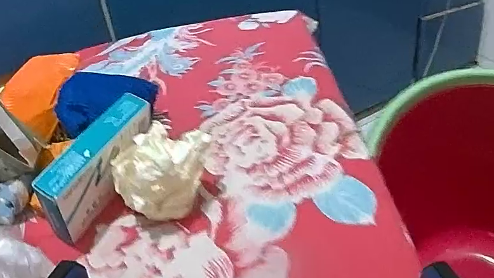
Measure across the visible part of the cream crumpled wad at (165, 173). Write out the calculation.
Physical size ≈ 5.0 cm
Opposite edges: (111, 161), (201, 181)
Size in the image = sqrt((201 - 111)^2 + (181 - 161)^2) = 92 px
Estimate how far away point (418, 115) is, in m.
0.33
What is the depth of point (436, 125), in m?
0.34
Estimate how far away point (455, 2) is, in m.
1.11
